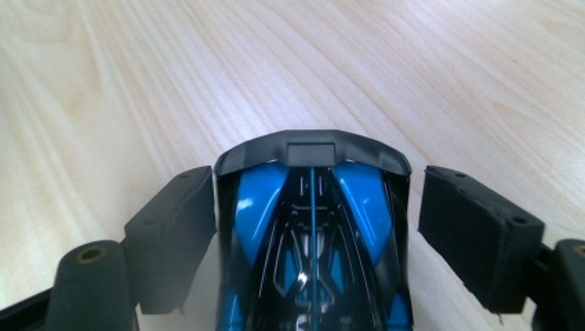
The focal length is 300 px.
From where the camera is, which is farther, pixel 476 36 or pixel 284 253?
pixel 476 36

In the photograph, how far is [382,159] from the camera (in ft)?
0.355

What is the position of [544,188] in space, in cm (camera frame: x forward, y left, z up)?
(13.3, -11.3, -1.0)

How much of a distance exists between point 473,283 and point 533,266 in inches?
0.55

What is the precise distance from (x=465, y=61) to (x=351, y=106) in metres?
0.071

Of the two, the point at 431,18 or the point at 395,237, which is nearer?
the point at 395,237

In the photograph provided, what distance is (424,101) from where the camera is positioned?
6.03 inches

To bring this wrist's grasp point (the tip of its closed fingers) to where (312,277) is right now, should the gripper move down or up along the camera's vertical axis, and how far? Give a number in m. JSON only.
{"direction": "down", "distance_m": 0.028}

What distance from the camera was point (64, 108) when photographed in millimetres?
159

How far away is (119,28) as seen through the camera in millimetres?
182

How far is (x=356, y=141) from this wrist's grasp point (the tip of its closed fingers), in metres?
0.022

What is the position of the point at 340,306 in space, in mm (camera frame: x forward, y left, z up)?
(89, -14, -42)

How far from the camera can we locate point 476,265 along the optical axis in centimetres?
7.1

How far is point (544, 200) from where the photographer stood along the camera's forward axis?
13.1 centimetres

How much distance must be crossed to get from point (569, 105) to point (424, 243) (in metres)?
0.108

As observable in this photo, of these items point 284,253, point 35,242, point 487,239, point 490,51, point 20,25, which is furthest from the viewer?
point 20,25

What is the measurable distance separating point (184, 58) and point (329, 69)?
82 millimetres

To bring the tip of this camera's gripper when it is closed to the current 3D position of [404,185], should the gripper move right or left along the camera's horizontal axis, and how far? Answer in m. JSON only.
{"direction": "right", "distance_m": 0.027}

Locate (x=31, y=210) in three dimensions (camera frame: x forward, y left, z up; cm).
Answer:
(13.6, 11.9, -2.1)

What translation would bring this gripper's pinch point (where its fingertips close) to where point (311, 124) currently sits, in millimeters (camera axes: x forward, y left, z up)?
(37, -1, 27)

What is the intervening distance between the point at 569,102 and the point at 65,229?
0.814 ft

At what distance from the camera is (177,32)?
0.179m

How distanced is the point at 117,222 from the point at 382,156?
0.116 meters

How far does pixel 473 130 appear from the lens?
0.146 m

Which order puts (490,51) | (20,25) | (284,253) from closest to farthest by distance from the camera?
(284,253)
(490,51)
(20,25)

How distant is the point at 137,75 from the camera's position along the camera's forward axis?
166 mm
